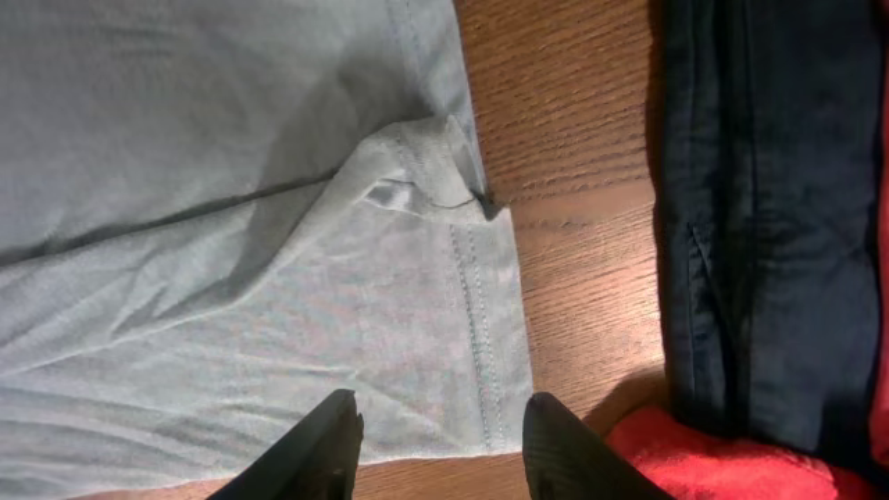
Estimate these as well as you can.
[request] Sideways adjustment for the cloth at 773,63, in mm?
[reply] Just about 99 mm to the right.
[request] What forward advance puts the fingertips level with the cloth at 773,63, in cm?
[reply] Close to 7.3 cm.
